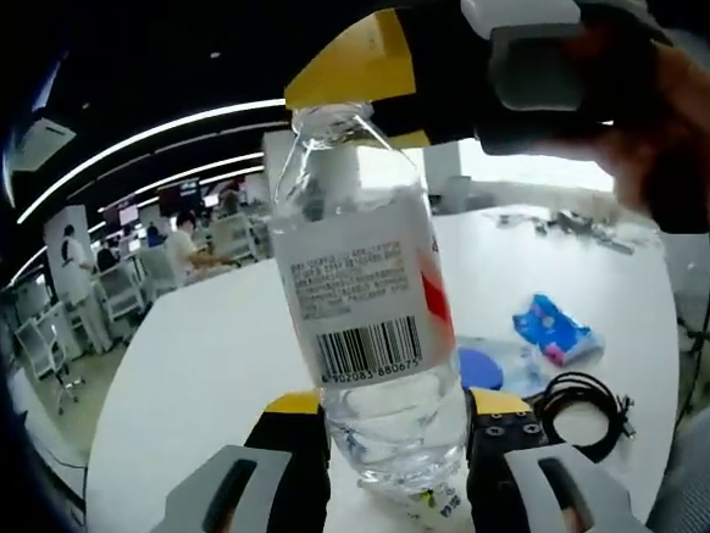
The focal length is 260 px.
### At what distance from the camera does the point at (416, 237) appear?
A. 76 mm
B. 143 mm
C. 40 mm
A

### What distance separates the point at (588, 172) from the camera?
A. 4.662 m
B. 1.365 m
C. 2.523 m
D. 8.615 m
B

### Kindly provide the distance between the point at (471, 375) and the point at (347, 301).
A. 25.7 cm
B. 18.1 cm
A

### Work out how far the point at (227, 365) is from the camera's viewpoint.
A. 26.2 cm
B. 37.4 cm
B

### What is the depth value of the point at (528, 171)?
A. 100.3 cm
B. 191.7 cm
B

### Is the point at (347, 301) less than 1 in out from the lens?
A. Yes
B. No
B

